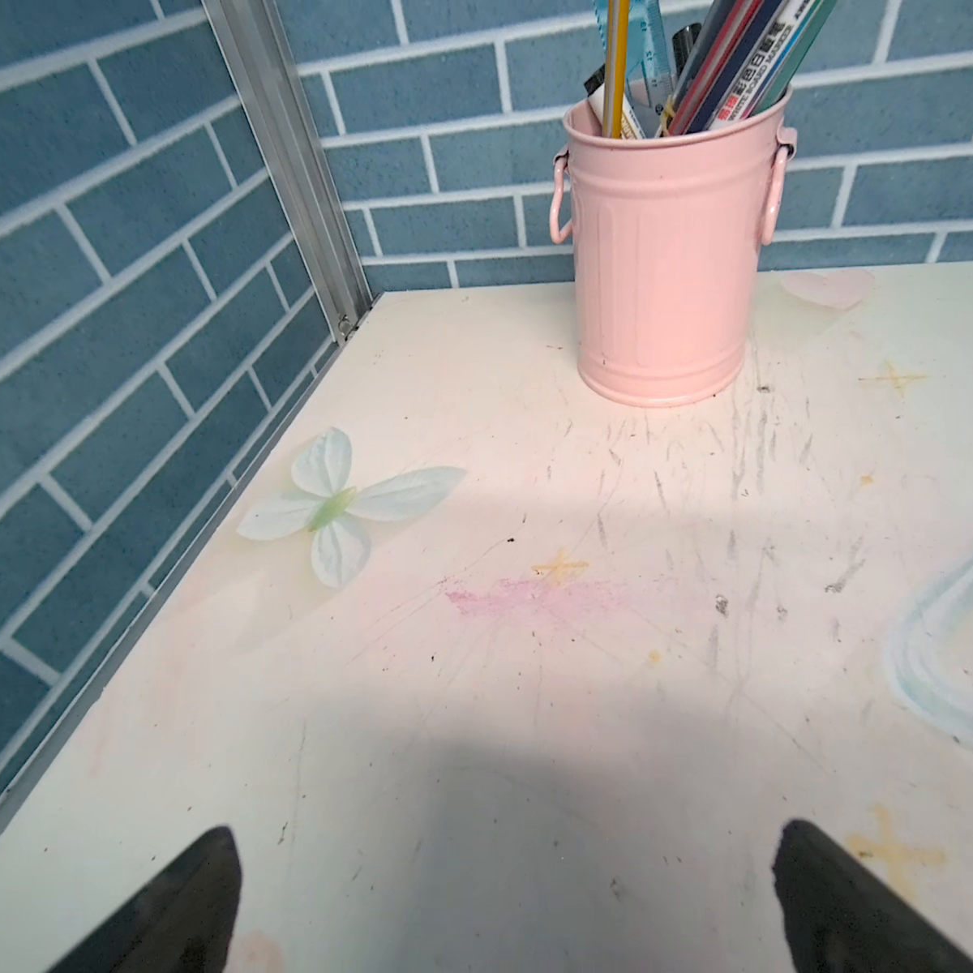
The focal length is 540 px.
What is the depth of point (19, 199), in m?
0.27
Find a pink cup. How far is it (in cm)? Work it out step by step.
Pixel: (673, 220)
Opposite edges: (670, 138), (682, 403)
Apparent span = √((682 − 670)² + (403 − 138)²) = 265 px
Actual span ≈ 11.3 cm
Depth = focal length × actual span / apparent span = 540 × 11.3 / 265 = 23.0 cm
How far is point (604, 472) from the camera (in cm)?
26.4
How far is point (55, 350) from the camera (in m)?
0.29
